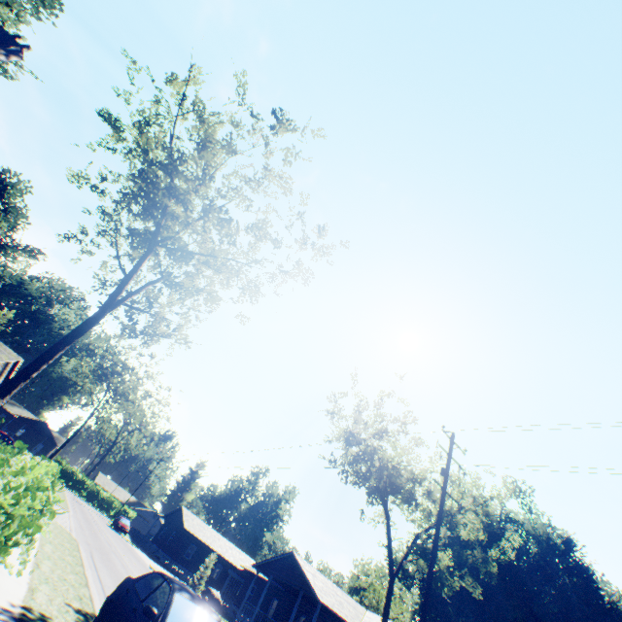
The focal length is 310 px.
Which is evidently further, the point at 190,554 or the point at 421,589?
the point at 190,554

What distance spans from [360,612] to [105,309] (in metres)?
33.4

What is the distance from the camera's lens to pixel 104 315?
17.4 m

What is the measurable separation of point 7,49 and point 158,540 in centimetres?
5792

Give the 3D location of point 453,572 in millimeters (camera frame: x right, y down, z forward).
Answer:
(9614, 17686, 21000)

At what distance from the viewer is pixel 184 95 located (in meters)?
17.8

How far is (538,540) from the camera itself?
38469 millimetres

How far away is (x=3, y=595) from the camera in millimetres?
5738

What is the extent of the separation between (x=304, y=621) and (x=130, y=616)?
108 ft

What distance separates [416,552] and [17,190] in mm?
75089

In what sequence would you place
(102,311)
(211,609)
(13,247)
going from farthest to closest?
(13,247) → (102,311) → (211,609)

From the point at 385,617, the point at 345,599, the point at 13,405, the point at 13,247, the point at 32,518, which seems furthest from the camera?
the point at 13,405

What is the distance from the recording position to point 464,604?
35281 millimetres

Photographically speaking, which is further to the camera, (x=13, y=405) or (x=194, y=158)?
(x=13, y=405)

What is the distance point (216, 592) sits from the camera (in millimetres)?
34781

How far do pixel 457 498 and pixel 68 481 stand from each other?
73.7 meters

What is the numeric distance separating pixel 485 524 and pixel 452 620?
1068cm

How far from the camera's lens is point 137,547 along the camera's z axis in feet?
126

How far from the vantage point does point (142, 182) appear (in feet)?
64.3

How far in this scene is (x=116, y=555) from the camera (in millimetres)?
20828

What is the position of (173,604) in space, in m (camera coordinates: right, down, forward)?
(-2.47, 5.28, 5.59)

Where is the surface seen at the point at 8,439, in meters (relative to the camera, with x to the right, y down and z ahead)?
(-33.16, 14.10, 34.06)

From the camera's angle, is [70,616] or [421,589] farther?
[421,589]
